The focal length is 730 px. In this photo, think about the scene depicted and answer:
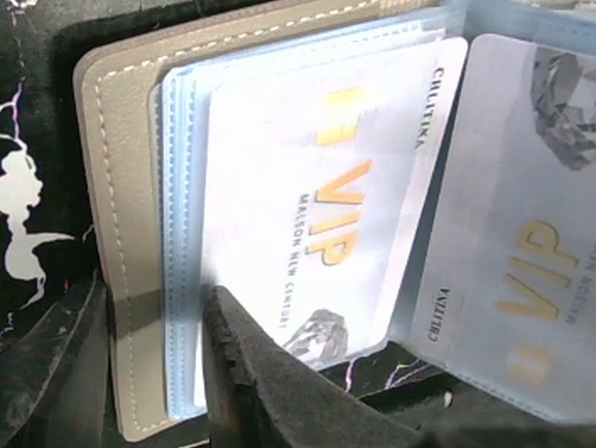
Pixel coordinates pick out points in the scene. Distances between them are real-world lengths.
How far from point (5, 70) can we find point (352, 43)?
6.1 cm

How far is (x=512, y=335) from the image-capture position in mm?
177

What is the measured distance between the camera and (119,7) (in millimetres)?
113

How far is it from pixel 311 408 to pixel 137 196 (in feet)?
0.193

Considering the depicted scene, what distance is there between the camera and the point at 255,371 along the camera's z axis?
96 millimetres

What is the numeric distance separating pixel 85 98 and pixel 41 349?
40 mm

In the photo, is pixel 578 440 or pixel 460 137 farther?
pixel 460 137

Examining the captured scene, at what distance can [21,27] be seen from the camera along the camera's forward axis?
0.347 feet

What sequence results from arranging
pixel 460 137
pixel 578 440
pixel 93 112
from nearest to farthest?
1. pixel 578 440
2. pixel 93 112
3. pixel 460 137

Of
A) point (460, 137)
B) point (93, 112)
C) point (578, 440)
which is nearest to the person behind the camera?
point (578, 440)

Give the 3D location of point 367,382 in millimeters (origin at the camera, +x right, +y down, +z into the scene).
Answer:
(19, 46, 223)

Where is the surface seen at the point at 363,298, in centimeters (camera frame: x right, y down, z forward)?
(1.4, 1.7, 17.8)

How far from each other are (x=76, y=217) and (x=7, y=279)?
0.71 inches

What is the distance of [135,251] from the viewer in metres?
0.135

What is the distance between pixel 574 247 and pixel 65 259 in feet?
0.332

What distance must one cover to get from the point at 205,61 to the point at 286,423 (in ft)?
0.214

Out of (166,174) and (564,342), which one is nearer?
(166,174)

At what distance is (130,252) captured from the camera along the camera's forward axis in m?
0.135

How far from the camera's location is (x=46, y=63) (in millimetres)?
111

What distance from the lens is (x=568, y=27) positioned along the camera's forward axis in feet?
0.455

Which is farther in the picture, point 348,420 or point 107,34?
point 107,34

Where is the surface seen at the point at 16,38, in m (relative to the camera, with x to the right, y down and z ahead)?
(-0.043, -0.029, 0.106)

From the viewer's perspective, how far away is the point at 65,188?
12.7 cm
